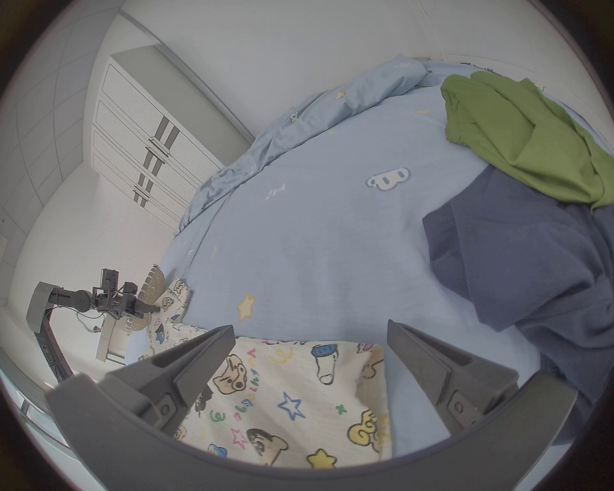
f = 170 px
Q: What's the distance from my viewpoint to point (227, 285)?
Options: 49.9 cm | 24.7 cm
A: 24.7 cm
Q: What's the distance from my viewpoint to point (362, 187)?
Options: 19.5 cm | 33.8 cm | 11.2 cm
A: 19.5 cm
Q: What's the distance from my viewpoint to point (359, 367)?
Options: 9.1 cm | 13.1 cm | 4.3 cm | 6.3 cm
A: 9.1 cm
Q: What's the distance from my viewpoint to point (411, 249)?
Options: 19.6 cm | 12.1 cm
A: 12.1 cm
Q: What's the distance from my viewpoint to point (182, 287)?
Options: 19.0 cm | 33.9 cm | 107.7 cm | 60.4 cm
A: 33.9 cm
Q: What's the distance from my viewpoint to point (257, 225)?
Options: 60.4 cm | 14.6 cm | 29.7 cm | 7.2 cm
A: 29.7 cm
